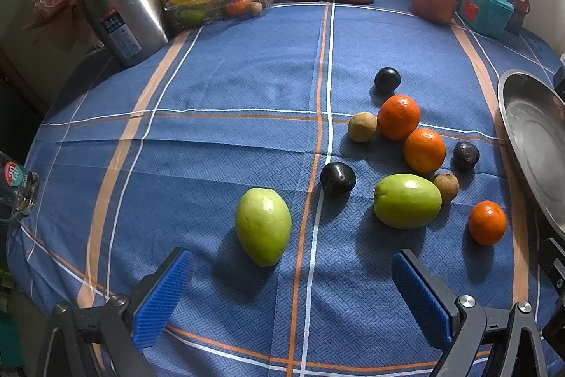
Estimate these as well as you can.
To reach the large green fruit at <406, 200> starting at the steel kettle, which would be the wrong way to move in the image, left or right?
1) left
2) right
1
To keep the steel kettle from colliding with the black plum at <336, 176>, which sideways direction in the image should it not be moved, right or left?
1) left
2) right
2
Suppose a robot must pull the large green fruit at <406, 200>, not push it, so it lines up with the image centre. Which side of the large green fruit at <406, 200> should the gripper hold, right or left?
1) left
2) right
1
